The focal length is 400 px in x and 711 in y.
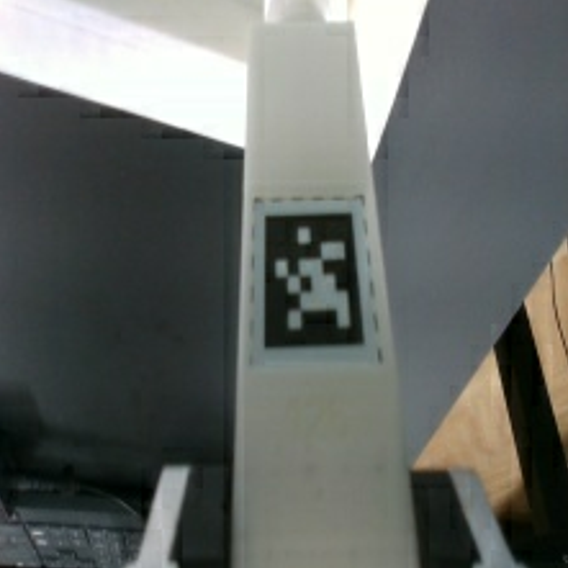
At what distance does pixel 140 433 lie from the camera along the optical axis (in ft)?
1.252

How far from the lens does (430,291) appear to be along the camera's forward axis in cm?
30.1

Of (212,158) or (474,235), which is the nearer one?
(212,158)

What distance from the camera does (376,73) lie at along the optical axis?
0.177m

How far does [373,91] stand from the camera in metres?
0.181

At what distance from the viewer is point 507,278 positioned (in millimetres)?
299

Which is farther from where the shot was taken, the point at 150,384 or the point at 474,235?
the point at 150,384

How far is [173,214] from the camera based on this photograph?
25.2cm

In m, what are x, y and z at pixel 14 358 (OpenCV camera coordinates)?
(-0.209, 0.032, 0.319)

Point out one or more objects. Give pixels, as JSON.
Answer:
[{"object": "tag", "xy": [312, 273]}]

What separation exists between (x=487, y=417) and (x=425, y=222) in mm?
1889

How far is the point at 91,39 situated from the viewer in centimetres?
16.7

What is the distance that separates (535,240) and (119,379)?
32.1 centimetres

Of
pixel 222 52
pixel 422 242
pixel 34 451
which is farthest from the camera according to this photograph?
pixel 34 451

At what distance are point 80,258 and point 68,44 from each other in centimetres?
12.0

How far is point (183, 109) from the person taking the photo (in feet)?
0.601

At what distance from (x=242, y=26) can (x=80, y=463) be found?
1.109 ft

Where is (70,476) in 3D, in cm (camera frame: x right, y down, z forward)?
(-20.8, 10.6, 40.2)
